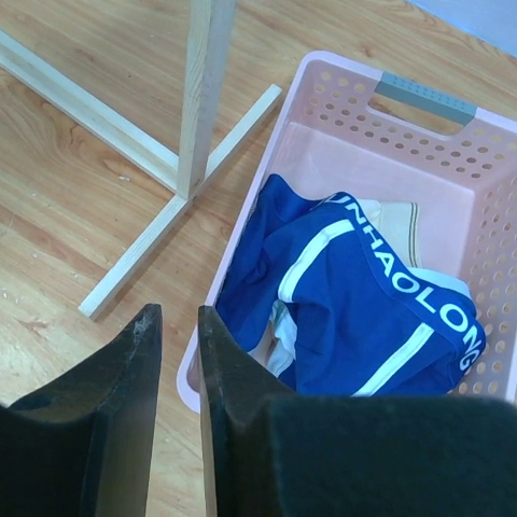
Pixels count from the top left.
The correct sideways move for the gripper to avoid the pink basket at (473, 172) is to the left.
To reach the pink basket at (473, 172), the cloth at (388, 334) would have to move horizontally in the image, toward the right.
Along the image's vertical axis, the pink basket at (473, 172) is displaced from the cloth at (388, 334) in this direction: up.
